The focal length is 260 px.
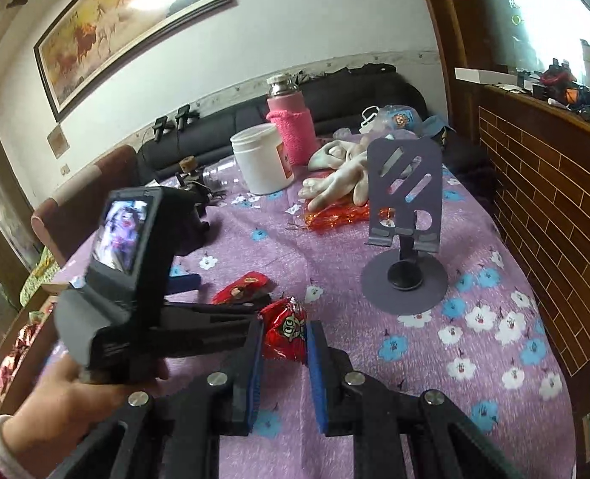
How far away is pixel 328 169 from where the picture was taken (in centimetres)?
42.9

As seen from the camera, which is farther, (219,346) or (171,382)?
(171,382)

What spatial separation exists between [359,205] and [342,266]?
3.97 inches

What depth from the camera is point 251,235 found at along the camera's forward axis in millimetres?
312

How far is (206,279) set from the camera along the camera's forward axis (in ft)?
0.973

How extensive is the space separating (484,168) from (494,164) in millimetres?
85

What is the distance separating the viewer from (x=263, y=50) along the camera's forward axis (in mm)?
1296

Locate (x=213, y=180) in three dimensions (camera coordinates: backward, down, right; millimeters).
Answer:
(-473, -113, -154)

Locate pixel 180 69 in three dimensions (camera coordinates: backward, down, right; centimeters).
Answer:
(-136.3, -116.2, -74.3)

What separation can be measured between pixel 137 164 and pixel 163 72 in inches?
27.11

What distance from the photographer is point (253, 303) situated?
213 mm

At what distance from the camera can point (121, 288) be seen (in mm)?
120

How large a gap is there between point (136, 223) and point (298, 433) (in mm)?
169

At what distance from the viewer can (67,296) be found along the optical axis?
0.127 metres

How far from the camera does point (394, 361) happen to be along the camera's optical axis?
166mm

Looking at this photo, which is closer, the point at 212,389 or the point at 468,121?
the point at 212,389

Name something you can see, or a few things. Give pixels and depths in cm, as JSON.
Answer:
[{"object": "small red snack packet", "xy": [286, 329], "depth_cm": 11.5}]

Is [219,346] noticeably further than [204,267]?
No
